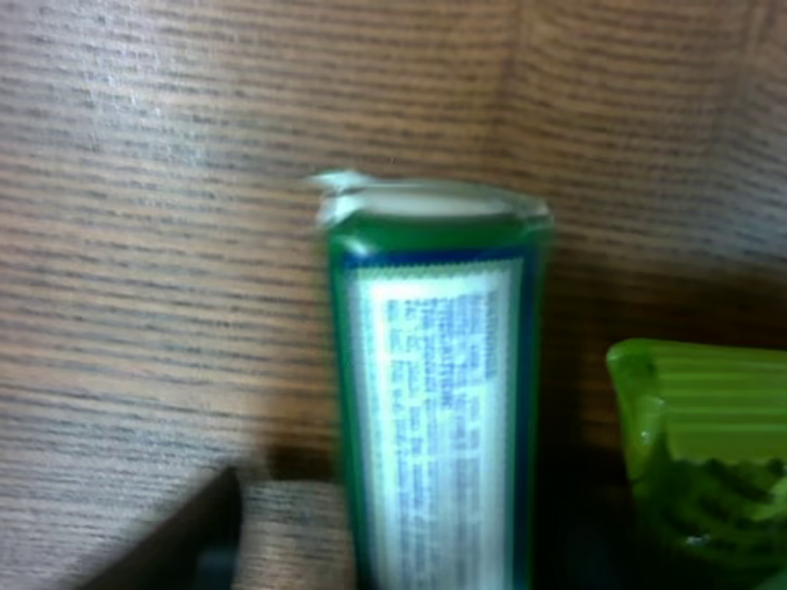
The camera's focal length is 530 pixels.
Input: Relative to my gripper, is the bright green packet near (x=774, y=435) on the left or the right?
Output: right
